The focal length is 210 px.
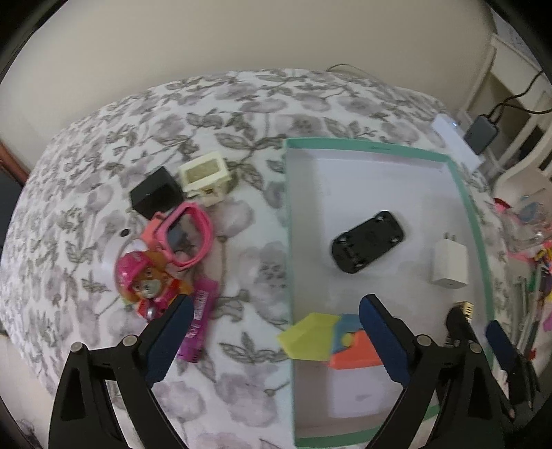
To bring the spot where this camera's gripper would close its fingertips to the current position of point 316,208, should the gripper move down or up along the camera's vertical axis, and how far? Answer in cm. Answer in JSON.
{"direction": "up", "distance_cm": 6.4}

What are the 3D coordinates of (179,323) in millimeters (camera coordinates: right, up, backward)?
(-48, -43, -92)

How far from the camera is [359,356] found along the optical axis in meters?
0.127

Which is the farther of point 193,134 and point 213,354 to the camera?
point 193,134

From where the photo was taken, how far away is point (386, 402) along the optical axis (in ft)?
0.441

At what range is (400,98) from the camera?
0.298 metres

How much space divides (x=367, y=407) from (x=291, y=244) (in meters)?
0.177

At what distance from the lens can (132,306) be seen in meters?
0.181

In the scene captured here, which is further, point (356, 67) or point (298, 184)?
point (356, 67)

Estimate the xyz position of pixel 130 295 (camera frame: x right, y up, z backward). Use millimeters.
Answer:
(-118, -47, -139)

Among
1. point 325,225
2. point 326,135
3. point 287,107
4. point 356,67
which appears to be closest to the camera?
point 325,225

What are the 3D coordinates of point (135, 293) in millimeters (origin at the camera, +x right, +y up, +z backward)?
(-111, -44, -138)

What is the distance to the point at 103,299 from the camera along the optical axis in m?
0.183

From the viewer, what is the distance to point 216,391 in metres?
0.151

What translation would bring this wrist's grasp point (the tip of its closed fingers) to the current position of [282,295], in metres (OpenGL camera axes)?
(0.007, -0.016, -0.053)

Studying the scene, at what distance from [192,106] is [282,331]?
1.190 feet

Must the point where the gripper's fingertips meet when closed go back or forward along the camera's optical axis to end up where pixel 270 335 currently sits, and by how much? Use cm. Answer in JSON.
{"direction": "forward", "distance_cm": 4.0}

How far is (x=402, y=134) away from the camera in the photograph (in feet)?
0.837

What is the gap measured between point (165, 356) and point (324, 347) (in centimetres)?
10.3

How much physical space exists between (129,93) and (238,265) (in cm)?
57.9

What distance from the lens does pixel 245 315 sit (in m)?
0.178

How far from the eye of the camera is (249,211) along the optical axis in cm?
21.5

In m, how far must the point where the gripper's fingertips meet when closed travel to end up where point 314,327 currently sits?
0.039

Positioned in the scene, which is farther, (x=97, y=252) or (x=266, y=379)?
(x=97, y=252)

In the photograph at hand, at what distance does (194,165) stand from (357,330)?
21.8 centimetres

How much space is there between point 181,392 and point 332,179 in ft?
0.892

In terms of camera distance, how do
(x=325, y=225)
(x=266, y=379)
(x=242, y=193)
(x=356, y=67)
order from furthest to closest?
(x=356, y=67) → (x=242, y=193) → (x=325, y=225) → (x=266, y=379)
